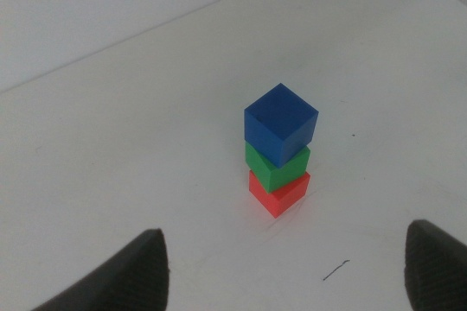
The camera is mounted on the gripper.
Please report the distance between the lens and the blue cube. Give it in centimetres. 35.2 cm.
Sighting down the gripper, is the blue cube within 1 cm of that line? No.
